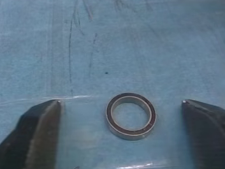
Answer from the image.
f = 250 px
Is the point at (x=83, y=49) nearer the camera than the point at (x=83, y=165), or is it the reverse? That would be the point at (x=83, y=165).
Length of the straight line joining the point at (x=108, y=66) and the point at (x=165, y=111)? 3.8 centimetres or so.
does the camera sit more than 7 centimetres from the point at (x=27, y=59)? Yep.
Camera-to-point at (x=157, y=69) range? 13.2 centimetres, roughly.
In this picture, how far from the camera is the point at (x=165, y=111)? Roughly 11.5 centimetres from the viewpoint.
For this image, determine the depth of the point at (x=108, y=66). Estimated at 13.1 centimetres.
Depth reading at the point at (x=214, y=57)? Depth: 14.0 centimetres.
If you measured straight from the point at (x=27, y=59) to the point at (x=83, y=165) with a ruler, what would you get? Around 6.4 centimetres.
